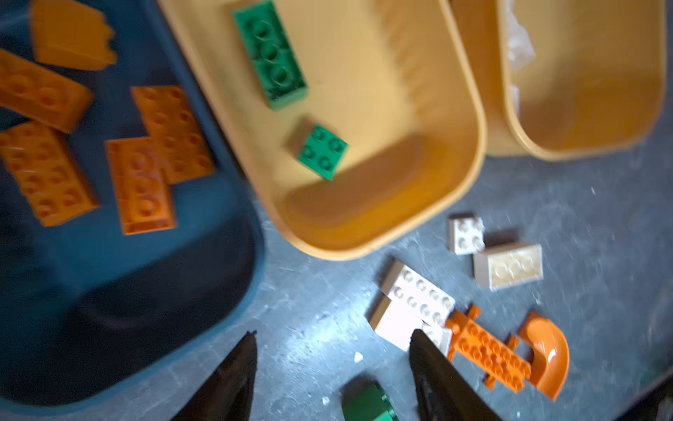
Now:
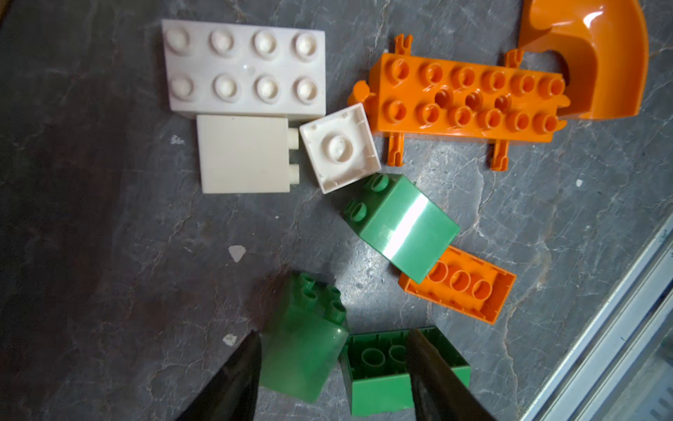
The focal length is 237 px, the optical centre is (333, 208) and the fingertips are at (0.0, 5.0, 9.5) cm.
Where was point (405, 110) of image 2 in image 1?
[468, 347]
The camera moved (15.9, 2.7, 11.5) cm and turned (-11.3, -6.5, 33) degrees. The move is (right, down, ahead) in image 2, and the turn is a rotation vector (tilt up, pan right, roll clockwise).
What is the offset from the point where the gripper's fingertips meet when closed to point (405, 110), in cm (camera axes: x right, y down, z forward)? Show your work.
Same point in image 1: (468, 347)
Lens distortion: small
Corrected for the turn = (468, 347) rotated by (11.3, 6.5, -33) degrees = (540, 199)
Disparity in x = 540 − 405 = 135 px
Pixels from centre = 540 − 333 = 207 px
Depth = (focal length × move right − pixels from centre × move ahead) / disparity = (237 × 15.9 − 207 × 11.5) / 135 = (3768.3 − 2380.5) / 135 = 1387.8 / 135 = 10.3 cm
Right of the camera ≈ 3.1 cm
Down from the camera ≈ -4.0 cm
From the fingertips = (right, down, depth) − fingertips = (3.1, -4.0, 10.3) − (0.0, 5.0, 9.5) = (3.1, -9.0, 0.8) cm
Between the fingers? no
